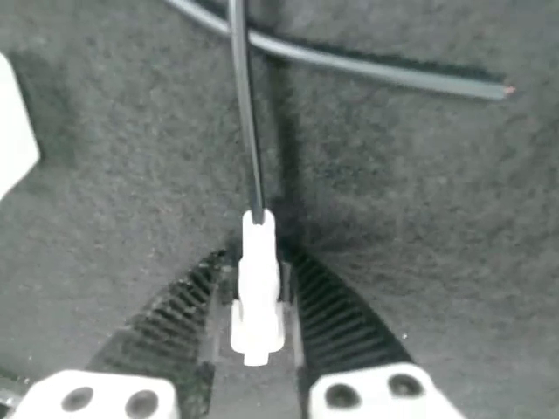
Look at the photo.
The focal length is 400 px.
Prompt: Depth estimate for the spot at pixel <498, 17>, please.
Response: 7.0 cm

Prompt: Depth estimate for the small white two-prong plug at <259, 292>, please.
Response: 11.0 cm

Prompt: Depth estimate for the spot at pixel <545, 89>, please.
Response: 7.6 cm

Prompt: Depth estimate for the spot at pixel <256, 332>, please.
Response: 11.3 cm

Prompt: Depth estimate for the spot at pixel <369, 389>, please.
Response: 7.4 cm

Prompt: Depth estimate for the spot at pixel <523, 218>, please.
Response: 9.6 cm

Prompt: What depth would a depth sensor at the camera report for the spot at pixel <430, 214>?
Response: 9.9 cm

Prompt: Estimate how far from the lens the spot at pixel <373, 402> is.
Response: 7.2 cm

